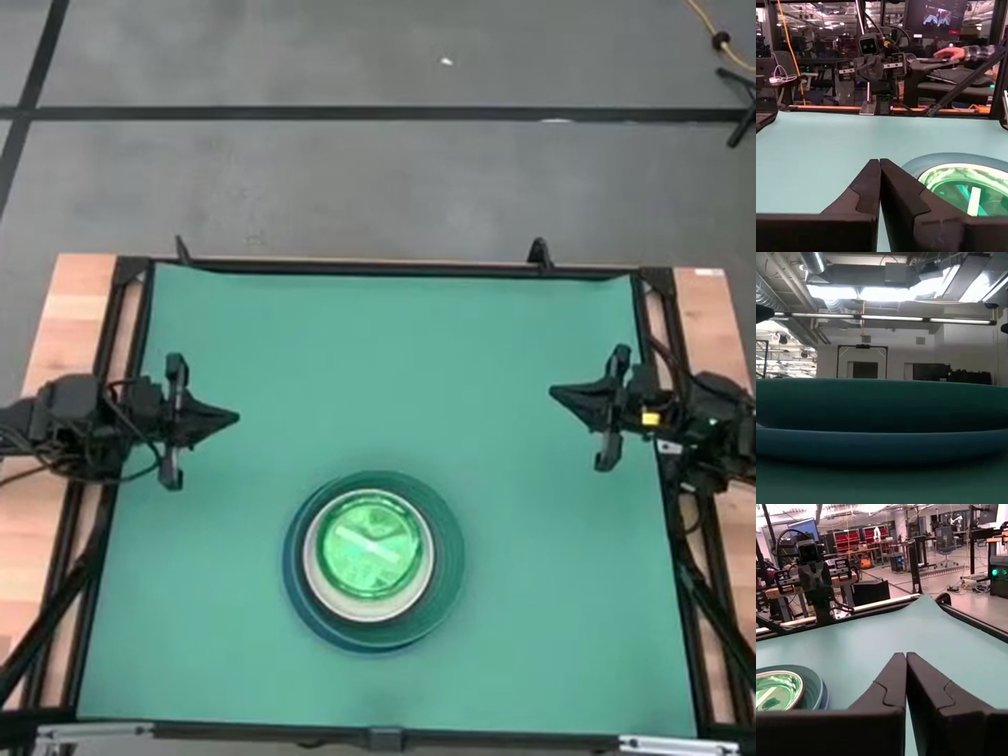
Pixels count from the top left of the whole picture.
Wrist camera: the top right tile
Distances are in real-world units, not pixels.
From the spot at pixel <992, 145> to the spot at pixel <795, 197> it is 19 inches.
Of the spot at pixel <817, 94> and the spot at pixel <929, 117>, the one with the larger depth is the spot at pixel <817, 94>.
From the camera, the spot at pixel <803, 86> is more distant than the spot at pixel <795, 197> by 87 inches.
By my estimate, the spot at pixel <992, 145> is 24 inches from the camera.
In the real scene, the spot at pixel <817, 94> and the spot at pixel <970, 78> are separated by 99 inches, point to point.
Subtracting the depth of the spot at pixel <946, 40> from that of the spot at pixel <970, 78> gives -24 inches.
